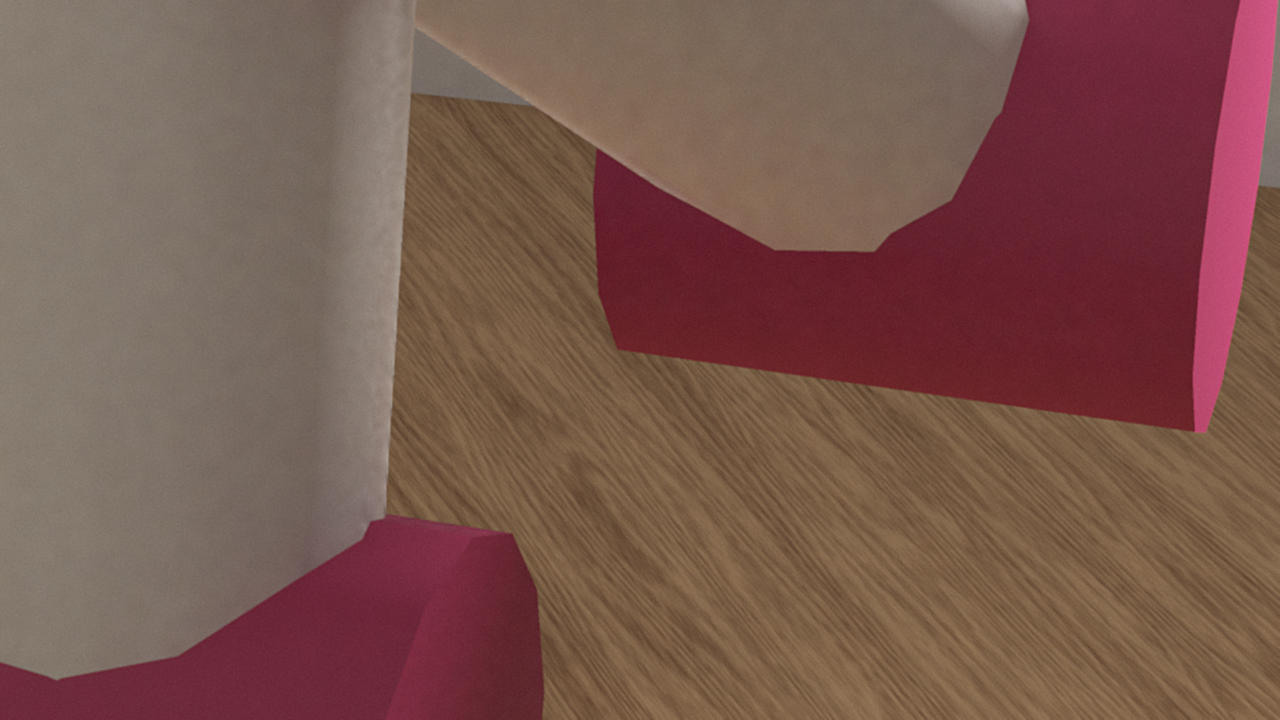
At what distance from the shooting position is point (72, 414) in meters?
0.526

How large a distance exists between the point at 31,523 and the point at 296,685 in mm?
44

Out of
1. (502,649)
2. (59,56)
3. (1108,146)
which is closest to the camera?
(59,56)

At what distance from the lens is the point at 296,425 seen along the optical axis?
1.762ft

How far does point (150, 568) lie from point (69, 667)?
19 mm

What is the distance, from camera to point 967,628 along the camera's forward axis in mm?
2310

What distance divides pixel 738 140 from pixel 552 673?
1.649 meters

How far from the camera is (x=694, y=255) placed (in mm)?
660

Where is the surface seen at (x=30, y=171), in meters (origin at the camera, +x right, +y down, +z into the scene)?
(-0.085, -0.026, 0.520)

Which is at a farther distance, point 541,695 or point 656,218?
point 656,218

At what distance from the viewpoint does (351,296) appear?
1.777 feet

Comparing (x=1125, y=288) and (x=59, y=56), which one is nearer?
(x=59, y=56)

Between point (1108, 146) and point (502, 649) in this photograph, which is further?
point (1108, 146)

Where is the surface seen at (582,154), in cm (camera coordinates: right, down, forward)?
(-4.6, -16.5, 300.0)

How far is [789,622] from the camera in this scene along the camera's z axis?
231.1 centimetres

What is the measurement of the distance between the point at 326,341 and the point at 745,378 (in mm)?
2093

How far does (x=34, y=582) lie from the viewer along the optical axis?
0.534 m

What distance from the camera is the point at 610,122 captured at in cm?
61.1

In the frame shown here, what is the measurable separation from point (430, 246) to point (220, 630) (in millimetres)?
2290

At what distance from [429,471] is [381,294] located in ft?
6.359

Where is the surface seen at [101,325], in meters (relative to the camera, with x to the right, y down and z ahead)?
(-0.075, -0.005, 0.523)

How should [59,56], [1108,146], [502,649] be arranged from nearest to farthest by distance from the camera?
[59,56], [502,649], [1108,146]

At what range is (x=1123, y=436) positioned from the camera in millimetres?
2561
